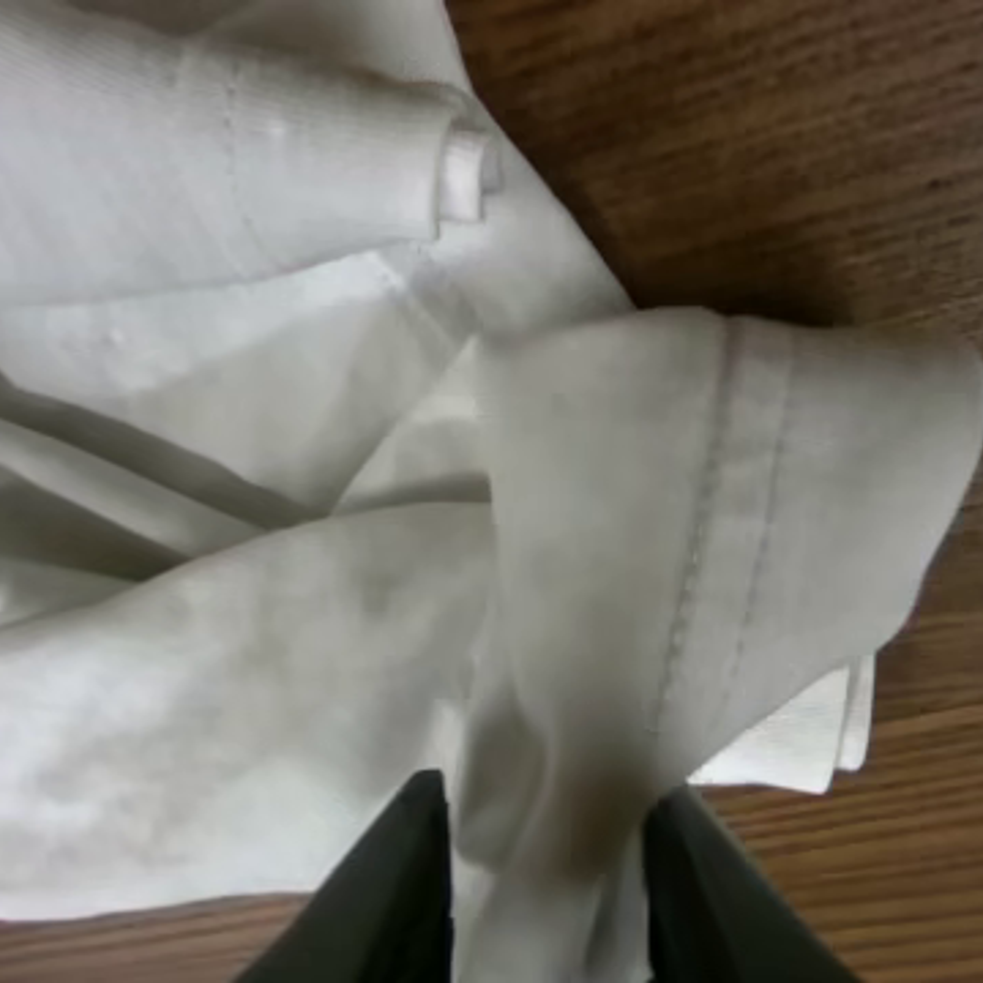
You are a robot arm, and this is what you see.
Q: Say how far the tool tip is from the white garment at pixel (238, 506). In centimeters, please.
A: 7.1 cm from the fingertips.
